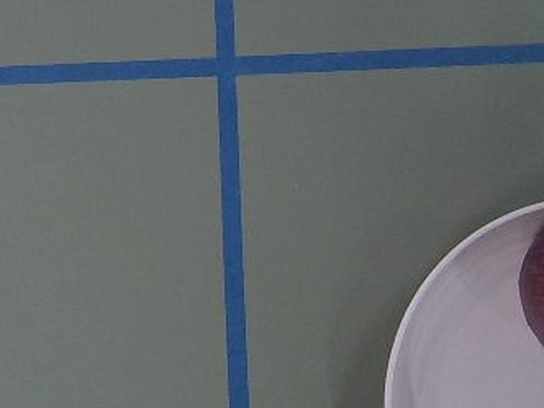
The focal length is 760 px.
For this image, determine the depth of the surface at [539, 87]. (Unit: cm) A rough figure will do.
40
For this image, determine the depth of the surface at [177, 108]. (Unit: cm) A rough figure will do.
39
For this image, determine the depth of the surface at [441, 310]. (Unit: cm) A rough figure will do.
38
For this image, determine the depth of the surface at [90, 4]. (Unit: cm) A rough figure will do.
40
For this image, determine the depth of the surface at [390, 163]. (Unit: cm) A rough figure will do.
40
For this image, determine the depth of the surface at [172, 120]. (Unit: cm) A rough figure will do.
39
